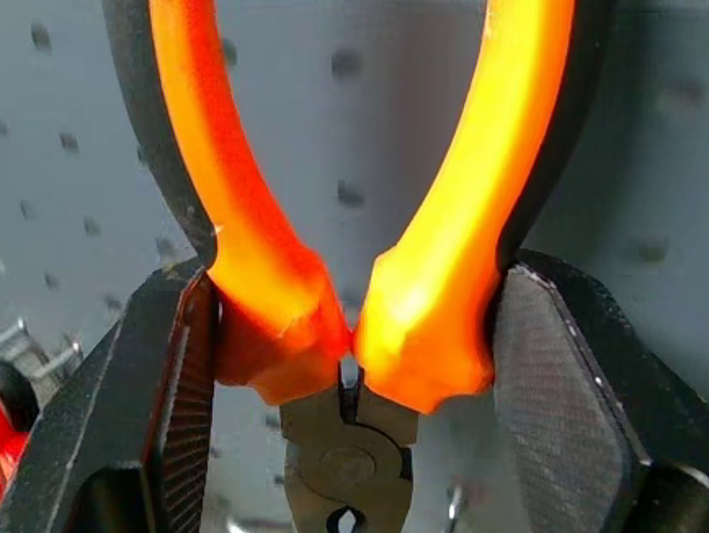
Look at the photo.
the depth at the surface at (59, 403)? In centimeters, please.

approx. 6.6 cm

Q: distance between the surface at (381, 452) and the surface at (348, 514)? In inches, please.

approx. 0.6 in

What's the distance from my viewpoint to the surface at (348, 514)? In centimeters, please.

approx. 11.5 cm

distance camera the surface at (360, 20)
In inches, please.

approx. 4.3 in

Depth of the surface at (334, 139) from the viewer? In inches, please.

approx. 4.9 in

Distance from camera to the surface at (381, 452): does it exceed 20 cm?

no

